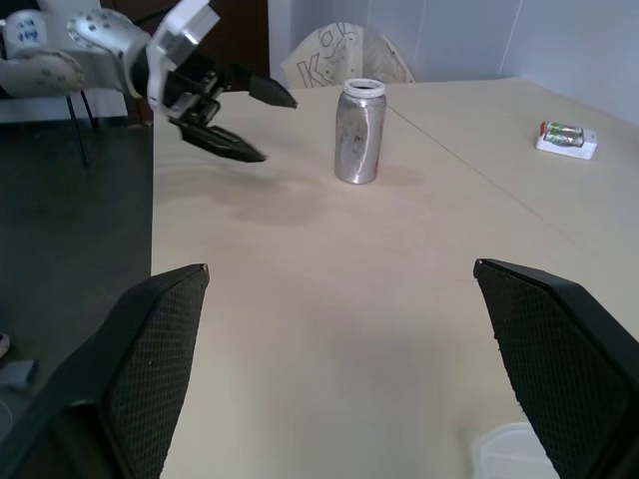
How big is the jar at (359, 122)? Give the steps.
Physical size ~ 11.1 cm
Edges: (353, 183), (364, 78)
Size in pixels = sqrt((364 - 353)**2 + (183 - 78)**2) = 106 px
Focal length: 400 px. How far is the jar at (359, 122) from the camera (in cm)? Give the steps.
Depth = focal length * physical size / size in pixels = 400 * 11.1 / 106 = 41.9 cm
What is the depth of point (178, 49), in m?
0.298
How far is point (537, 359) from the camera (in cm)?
7.5
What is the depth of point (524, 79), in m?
0.840
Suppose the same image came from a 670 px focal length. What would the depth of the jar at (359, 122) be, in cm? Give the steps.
Depth = focal length * physical size / size in pixels = 670 * 11.1 / 106 = 70.2 cm
